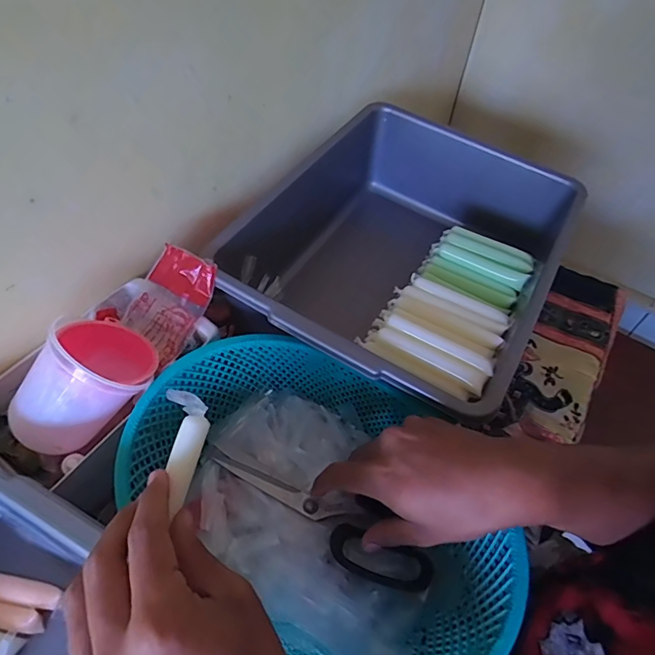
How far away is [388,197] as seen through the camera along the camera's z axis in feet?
2.250

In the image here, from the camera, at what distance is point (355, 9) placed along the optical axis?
0.709m

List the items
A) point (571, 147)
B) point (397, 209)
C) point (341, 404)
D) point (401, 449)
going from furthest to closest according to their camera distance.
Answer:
point (571, 147), point (397, 209), point (341, 404), point (401, 449)

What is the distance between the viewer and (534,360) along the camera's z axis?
0.543 metres

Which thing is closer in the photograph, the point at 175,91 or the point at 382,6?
the point at 175,91

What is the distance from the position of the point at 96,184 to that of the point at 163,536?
0.293 meters

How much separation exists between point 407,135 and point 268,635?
0.586 metres

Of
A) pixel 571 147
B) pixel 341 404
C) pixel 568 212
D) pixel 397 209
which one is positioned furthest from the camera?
pixel 571 147

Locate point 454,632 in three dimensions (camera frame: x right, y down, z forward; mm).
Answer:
(90, 216, 325)

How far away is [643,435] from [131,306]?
2.919ft

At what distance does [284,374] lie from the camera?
17.29 inches

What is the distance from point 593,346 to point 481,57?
61.6 centimetres

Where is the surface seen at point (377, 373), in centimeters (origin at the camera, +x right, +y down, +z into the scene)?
(4.2, 3.8, 38.2)

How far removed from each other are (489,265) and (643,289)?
718 millimetres

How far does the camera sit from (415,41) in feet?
2.587

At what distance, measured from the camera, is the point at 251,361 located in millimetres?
426

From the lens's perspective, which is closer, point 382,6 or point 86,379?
point 86,379

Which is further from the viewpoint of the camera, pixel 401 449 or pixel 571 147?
pixel 571 147

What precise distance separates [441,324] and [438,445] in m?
0.158

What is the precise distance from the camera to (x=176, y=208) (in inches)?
18.31

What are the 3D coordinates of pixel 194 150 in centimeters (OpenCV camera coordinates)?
(-13.0, -17.3, 45.0)

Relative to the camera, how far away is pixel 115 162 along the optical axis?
1.267ft

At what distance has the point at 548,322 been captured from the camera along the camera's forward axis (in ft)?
1.909
